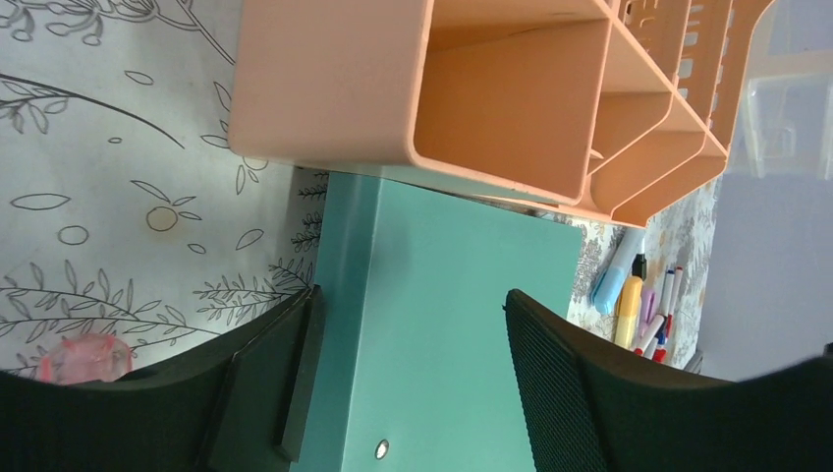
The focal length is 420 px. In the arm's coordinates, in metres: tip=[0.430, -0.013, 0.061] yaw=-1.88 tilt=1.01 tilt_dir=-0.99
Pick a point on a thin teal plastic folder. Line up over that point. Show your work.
Thin teal plastic folder: pixel (426, 255)
Spot straight below the gripper: (394, 288)
Error right in the image ~ 0.019 m
Error up in the image ~ 0.010 m
Image right, in the arm's axes = (cos(yaw), sin(yaw)) = (cos(-1.88), sin(-1.88)) = (-0.304, -0.953)
Image up, in the arm's axes = (-sin(yaw), cos(yaw)) = (0.953, -0.304)
Move = error right * image right + error up * image up = 0.019 * (-0.304, -0.953) + 0.010 * (0.953, -0.304) = (0.004, -0.021) m
New position = tip + move = (0.430, -0.013) + (0.004, -0.021) = (0.434, -0.034) m
Length of the move = sqrt(0.004**2 + (-0.021)**2) = 0.021 m
Lined up already (within 0.02 m)? 0.021 >= 0.02, so no
